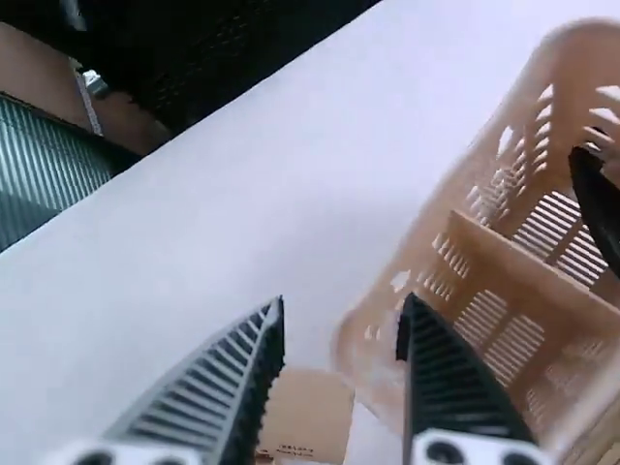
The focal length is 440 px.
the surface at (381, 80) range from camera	13.8 inches.
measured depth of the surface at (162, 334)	14.1 inches.
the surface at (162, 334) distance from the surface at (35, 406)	5.1 inches.
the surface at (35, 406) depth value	14.7 inches.
